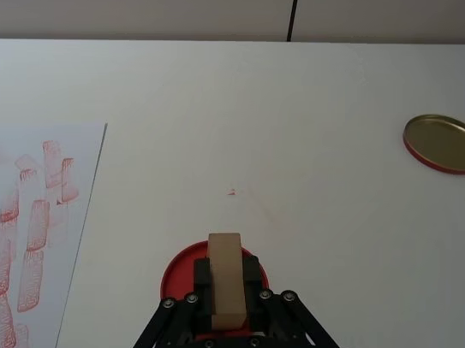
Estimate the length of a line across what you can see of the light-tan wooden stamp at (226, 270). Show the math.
True size ≈ 4.7 cm
Edge pixels: (224, 232), (230, 330)
Apparent size = √((230 − 224)² + (330 − 232)²) = 98 px
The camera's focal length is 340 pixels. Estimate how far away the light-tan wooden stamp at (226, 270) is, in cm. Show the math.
Depth = focal length × true size / apparent size = 340 × 4.7 / 98 = 16.3 cm
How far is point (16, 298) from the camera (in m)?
0.206
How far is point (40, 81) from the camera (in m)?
0.331
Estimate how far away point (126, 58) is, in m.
0.354
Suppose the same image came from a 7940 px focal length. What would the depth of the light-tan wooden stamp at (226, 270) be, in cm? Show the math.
Depth = focal length × true size / apparent size = 7940 × 4.7 / 98 = 380.8 cm
